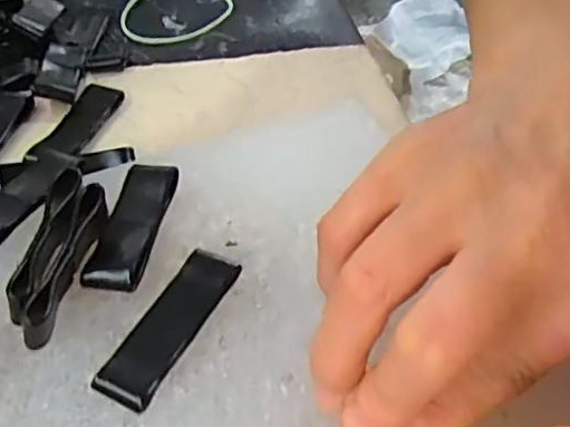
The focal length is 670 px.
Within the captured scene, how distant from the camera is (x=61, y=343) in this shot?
0.204 meters

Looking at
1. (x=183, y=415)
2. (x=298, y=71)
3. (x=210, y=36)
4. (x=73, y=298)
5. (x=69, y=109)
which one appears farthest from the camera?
(x=210, y=36)

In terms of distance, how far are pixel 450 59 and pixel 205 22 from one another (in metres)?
1.420

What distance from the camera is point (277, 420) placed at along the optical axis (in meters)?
0.193

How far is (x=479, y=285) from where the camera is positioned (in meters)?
0.156

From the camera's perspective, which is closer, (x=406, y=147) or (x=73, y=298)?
(x=406, y=147)

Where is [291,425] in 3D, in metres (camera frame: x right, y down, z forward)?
(0.002, 0.060, 0.192)

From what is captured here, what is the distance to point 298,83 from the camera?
32.3cm

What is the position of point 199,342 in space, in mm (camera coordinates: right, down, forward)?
(-26, 40, 207)

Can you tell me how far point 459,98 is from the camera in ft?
5.227

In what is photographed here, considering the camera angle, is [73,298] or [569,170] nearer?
[569,170]

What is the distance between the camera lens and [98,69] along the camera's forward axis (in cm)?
31.5

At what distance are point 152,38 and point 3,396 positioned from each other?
0.780ft

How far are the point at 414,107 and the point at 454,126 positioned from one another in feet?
4.045

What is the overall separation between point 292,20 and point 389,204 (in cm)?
24.0

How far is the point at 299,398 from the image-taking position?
19.7 centimetres

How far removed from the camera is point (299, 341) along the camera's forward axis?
0.685ft

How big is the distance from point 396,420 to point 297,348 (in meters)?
0.044

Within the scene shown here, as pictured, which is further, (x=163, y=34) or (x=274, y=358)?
(x=163, y=34)

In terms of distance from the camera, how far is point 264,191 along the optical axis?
253 millimetres

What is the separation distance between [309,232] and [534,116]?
3.36 inches

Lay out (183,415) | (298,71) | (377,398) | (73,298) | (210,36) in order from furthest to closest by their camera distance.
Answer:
(210,36) → (298,71) → (73,298) → (183,415) → (377,398)

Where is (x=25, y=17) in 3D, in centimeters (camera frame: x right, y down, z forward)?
(-13.3, -10.1, 34.0)
